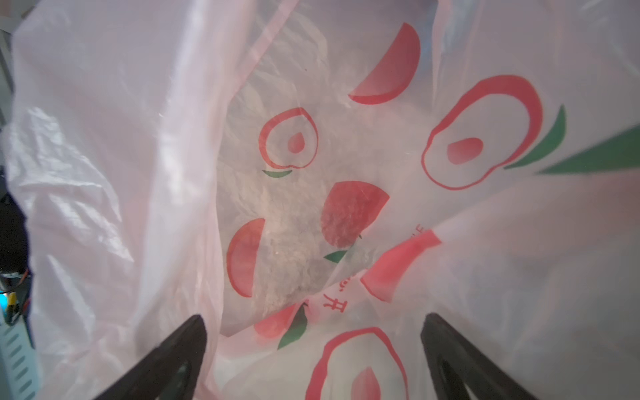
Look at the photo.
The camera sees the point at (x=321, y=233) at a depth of 18.3 cm.
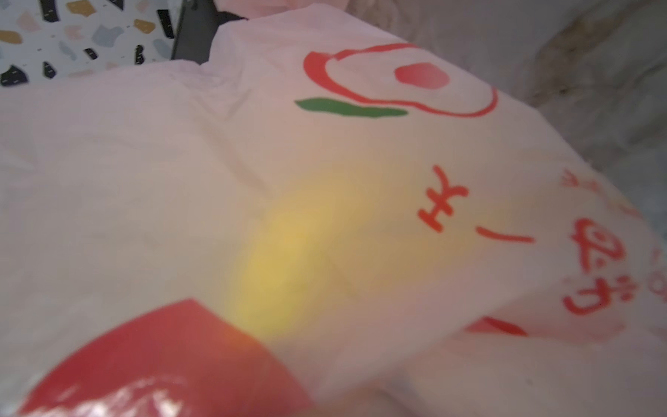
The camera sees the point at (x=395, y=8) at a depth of 21.2 cm.
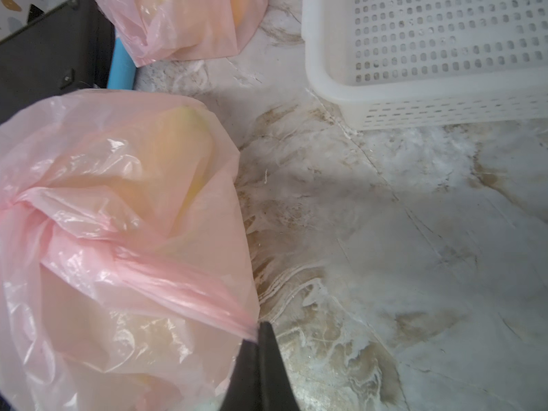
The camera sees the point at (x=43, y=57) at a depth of 34.9 cm.
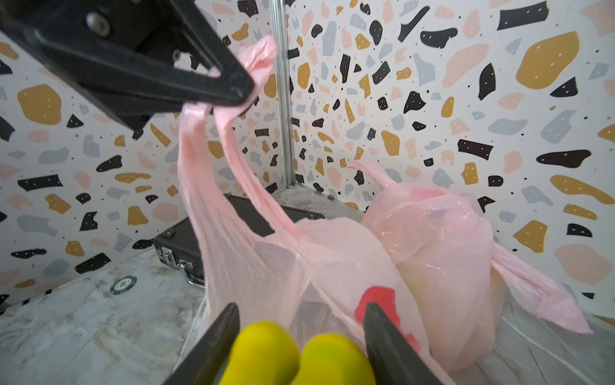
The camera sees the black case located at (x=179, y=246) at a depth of 40.4 cm.
